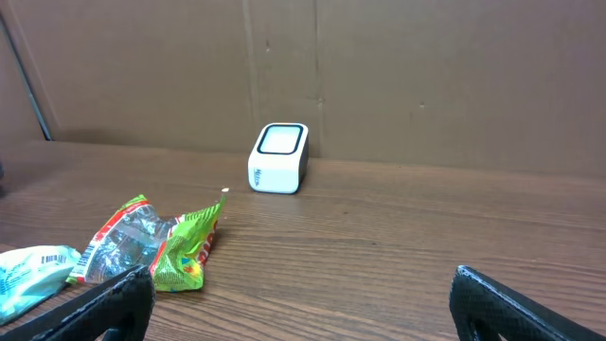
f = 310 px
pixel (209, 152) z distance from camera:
0.73 m.
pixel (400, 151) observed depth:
0.61 m.
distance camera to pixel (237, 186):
0.57 m.
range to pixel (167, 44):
0.67 m.
